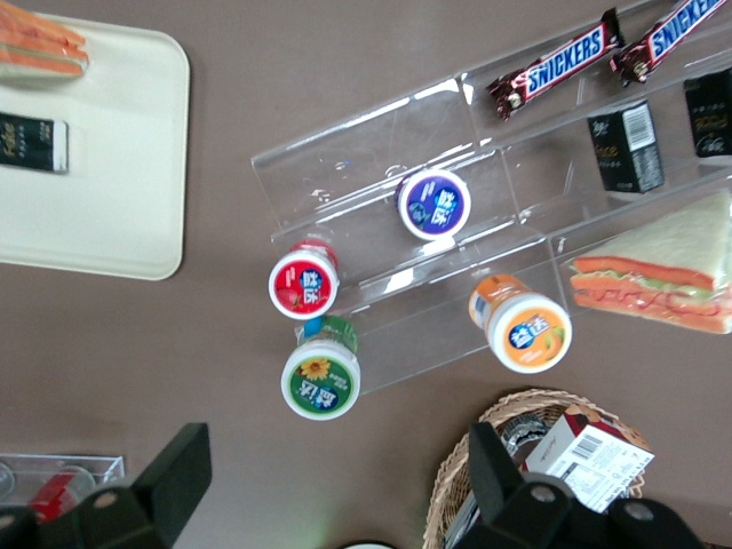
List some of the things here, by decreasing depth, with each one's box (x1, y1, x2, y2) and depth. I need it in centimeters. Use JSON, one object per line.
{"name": "clear plastic organizer", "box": [0, 454, 125, 509], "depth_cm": 56.6}
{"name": "wicker basket", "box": [423, 389, 644, 549], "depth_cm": 54.9}
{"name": "red can", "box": [29, 466, 96, 524], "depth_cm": 53.1}
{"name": "clear plastic organizer", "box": [253, 6, 732, 392], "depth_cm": 50.2}
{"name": "white tray", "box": [0, 17, 190, 280], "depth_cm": 49.9}
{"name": "white and red box", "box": [525, 405, 654, 512], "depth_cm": 44.7}
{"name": "snickers chocolate bar", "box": [487, 8, 624, 120], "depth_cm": 44.6}
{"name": "snickers chocolate bar", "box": [611, 0, 726, 86], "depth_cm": 44.0}
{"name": "wrapped sandwich", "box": [0, 0, 88, 77], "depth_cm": 41.5}
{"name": "small black box", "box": [684, 69, 732, 158], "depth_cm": 37.9}
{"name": "small black box", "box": [588, 101, 665, 193], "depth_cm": 36.6}
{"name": "red can", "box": [269, 239, 340, 320], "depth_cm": 35.1}
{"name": "orange labeled bottle", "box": [469, 274, 573, 374], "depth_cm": 30.0}
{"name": "wrapped sandwich", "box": [571, 191, 732, 334], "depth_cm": 29.1}

